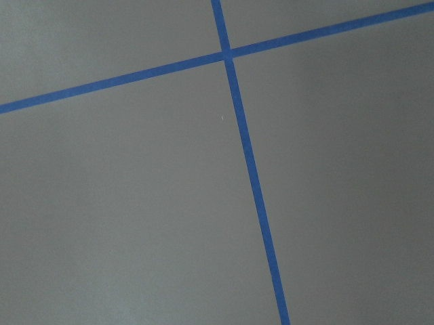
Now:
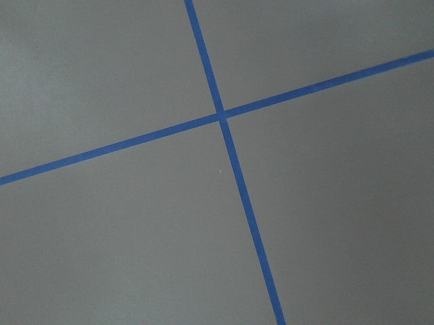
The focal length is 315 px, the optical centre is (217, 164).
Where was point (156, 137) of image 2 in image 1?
[152, 75]
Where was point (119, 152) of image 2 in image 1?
[110, 90]
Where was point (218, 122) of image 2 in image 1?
[222, 61]
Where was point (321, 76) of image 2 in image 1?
[342, 16]
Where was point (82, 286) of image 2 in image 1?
[65, 234]
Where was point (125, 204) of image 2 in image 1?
[115, 148]
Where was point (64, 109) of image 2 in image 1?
[49, 37]
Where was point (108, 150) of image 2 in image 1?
[98, 87]
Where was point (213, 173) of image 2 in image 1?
[214, 119]
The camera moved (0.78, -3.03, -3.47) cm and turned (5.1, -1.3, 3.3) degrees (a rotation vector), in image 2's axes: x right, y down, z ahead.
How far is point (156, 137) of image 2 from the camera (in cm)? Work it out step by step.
Same point in image 1: (152, 75)
Lens distortion: small
Without the rotation = (152, 75) rotated by (-5.1, 1.3, -3.3) degrees = (157, 108)
Shift in y = 108 - 137 = -29 px
Pixels from centre = 108 - 164 = -56 px
Depth = (focal length × move down - pixels from centre × move ahead) / shift = (315 × (-3.03) - (-56) × (-3.47)) / (-29) = (-954.45 - 194.32) / (-29) = -1148.77 / (-29) = 39.6 cm
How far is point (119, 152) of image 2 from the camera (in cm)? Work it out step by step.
Same point in image 1: (110, 90)
Lens distortion: small
Without the rotation = (110, 90) rotated by (-5.1, 1.3, -3.3) degrees = (116, 125)
Shift in y = 125 - 152 = -27 px
Pixels from centre = 125 - 164 = -39 px
Depth = (focal length × move down - pixels from centre × move ahead) / shift = (315 × (-3.03) - (-39) × (-3.47)) / (-27) = (-954.45 - 135.33) / (-27) = -1089.78 / (-27) = 40.4 cm
